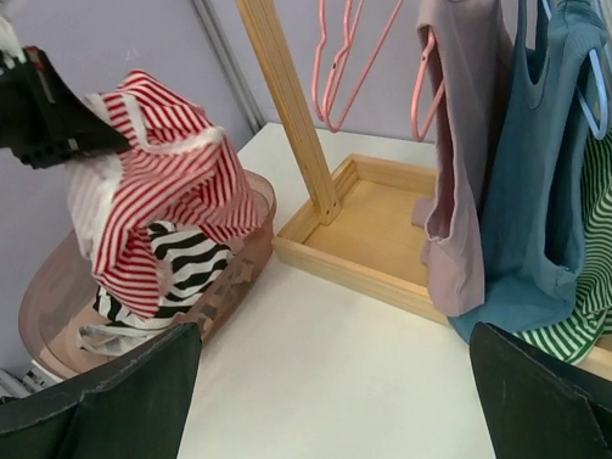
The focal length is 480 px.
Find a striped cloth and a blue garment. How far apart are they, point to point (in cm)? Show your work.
Striped cloth: pixel (179, 175), depth: about 51.7 cm
Blue garment: pixel (549, 261), depth: about 40.0 cm
Difference across the image: about 36.4 cm
Depth difference = 51.7 - 40.0 = 11.7 cm
Total distance = sqrt(difference across the image^2 + depth difference^2) = sqrt(36.4^2 + 11.7^2) = 38.2 cm
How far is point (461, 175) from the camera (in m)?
0.406
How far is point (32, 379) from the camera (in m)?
0.809
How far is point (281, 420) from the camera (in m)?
0.617
